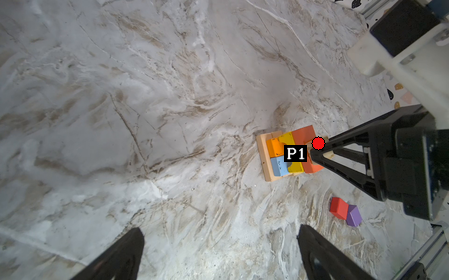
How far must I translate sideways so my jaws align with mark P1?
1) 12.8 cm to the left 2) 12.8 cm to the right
2
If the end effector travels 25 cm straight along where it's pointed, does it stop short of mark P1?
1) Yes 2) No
2
